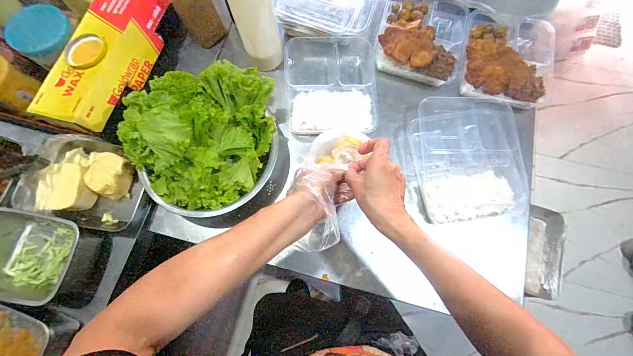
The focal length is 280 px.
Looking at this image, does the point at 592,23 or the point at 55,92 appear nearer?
the point at 55,92

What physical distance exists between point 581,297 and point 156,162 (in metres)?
1.976

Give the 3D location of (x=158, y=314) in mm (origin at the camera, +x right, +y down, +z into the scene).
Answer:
(-141, 121, 245)

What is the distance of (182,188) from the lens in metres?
0.447

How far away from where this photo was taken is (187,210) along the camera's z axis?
0.465m

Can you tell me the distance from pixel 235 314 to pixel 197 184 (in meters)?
1.010

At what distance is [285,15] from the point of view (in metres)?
0.594

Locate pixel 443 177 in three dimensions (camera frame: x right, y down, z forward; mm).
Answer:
(240, -2, 523)

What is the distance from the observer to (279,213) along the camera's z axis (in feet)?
1.053

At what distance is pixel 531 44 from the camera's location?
2.185ft

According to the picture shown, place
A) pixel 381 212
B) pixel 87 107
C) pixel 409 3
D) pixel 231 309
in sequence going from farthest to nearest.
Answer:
pixel 231 309 > pixel 409 3 > pixel 87 107 > pixel 381 212

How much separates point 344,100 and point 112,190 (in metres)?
0.474

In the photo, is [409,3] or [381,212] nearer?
[381,212]

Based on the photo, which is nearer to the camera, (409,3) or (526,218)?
(526,218)

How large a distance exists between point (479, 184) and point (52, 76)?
802 millimetres

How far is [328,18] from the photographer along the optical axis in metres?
0.595

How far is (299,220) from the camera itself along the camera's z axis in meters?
0.332

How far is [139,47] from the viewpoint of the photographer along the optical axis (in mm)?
533

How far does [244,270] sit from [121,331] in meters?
0.111

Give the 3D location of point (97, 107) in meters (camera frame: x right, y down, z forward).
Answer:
(-0.385, -0.124, 0.486)

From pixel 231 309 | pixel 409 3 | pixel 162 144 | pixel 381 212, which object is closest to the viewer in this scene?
pixel 381 212

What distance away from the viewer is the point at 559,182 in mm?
1545

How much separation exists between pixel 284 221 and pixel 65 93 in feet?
1.550
